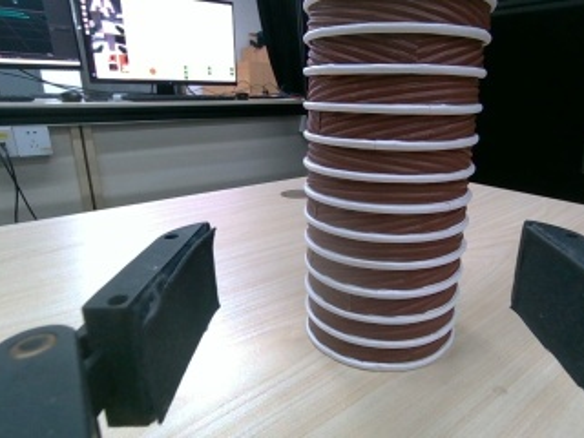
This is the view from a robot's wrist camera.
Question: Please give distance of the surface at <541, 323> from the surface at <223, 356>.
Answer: 16.7 centimeters.

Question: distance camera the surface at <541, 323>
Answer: 8.6 centimeters.

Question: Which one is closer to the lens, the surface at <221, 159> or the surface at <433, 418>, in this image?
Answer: The surface at <433, 418>.

